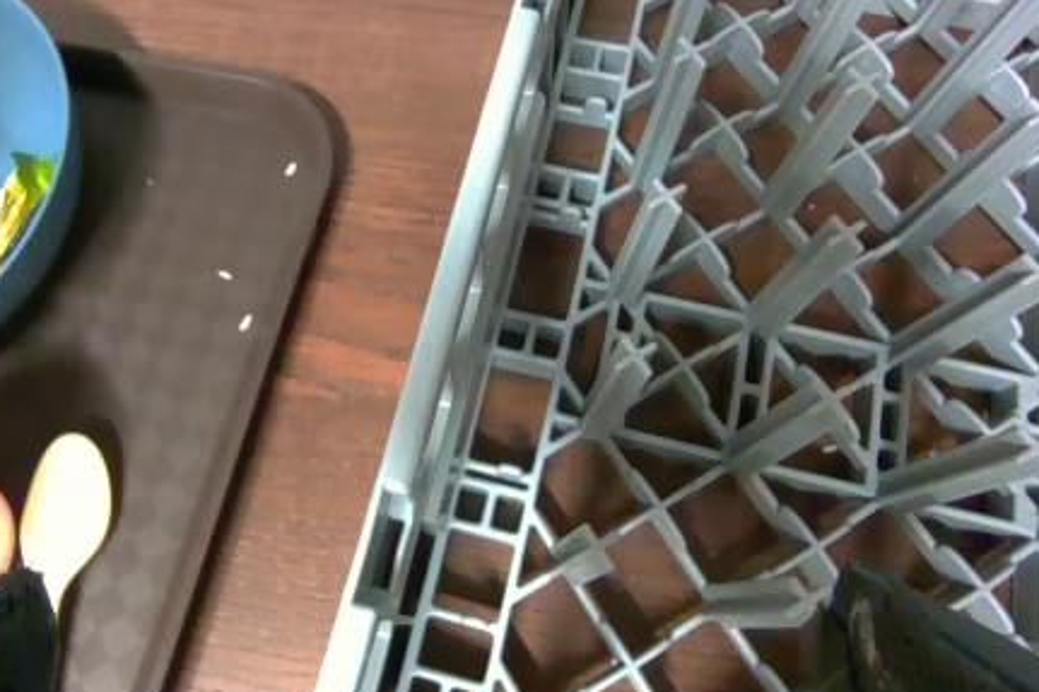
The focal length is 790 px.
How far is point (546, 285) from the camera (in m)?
0.32
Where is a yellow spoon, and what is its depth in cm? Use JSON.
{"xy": [63, 524], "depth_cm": 29.3}
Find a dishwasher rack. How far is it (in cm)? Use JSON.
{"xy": [808, 343], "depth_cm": 29.6}
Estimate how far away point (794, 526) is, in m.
0.27
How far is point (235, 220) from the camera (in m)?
0.34
